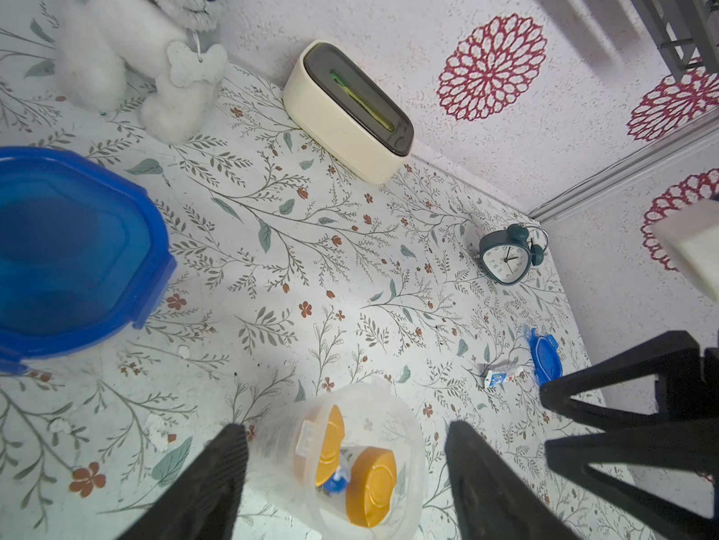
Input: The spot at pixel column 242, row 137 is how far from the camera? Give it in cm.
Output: 36.2 cm, roughly.
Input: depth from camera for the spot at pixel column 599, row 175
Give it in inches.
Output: 29.1 in, roughly.
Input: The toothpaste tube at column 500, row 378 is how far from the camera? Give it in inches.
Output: Looks like 17.9 in.
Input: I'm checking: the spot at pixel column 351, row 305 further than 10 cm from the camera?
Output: yes
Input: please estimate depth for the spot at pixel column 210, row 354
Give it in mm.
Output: It's 263 mm away.
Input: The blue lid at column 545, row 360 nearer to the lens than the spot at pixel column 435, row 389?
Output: no
